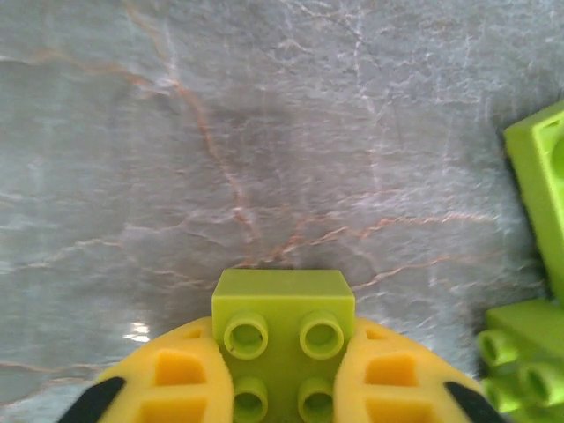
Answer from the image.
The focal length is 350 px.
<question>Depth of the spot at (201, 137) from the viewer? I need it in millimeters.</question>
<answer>88 millimeters</answer>
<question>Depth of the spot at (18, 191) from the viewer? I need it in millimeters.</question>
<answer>84 millimeters</answer>
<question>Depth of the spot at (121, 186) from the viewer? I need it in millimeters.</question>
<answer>87 millimeters</answer>
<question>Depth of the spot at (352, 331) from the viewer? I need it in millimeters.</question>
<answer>80 millimeters</answer>
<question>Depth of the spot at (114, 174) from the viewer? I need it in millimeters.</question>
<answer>86 millimeters</answer>
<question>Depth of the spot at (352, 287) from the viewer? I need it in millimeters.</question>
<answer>100 millimeters</answer>
